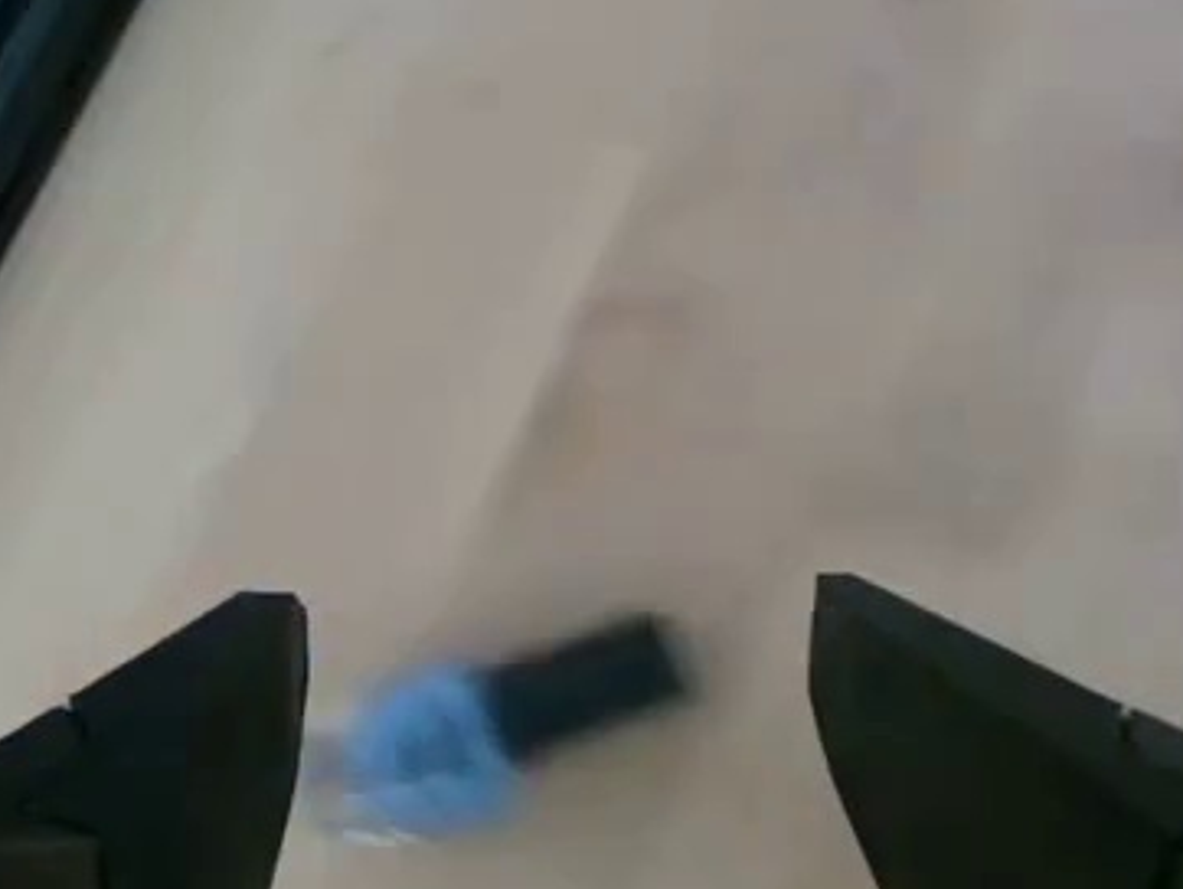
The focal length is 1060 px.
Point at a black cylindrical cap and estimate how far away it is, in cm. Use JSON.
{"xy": [566, 691], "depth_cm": 16.0}
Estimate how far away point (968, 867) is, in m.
0.08
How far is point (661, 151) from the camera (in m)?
0.19
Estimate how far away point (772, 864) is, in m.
0.16
